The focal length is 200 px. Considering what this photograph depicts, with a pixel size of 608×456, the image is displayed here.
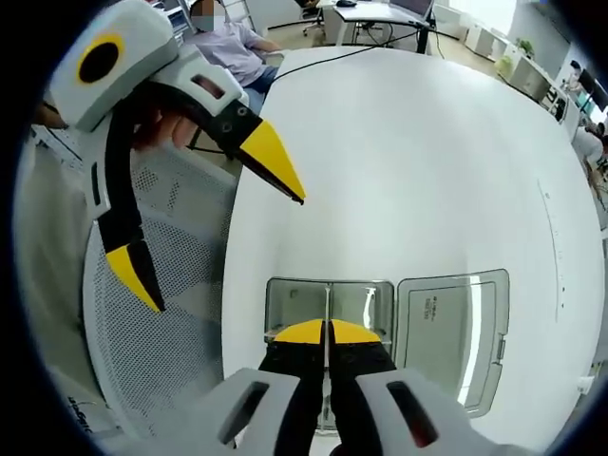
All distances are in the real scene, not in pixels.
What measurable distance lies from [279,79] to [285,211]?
345 millimetres

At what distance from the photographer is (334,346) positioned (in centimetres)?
7.8

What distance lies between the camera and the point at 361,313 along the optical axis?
201 mm

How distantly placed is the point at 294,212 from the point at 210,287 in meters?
0.154

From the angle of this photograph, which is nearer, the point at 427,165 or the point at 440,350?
the point at 440,350

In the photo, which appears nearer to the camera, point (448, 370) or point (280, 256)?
point (448, 370)

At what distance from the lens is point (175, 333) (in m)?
0.182

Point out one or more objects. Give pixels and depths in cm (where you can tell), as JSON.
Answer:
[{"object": "grey mesh chair", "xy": [161, 332]}, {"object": "box", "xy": [296, 302], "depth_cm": 21.2}, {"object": "divider", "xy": [328, 302]}]

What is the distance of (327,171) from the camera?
0.858 ft

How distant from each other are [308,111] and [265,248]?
0.244m

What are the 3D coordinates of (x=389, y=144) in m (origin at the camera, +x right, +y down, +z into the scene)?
(0.104, -0.128, 0.266)

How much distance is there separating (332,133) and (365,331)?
0.912 ft

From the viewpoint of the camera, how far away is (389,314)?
0.163 metres

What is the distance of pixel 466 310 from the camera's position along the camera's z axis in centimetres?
14.0

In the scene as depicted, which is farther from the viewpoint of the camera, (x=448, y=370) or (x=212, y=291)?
(x=212, y=291)

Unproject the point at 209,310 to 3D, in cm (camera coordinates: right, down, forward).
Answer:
(-15.0, 10.9, 22.8)

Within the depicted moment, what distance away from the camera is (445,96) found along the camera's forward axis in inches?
11.83

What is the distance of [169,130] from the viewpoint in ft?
0.341
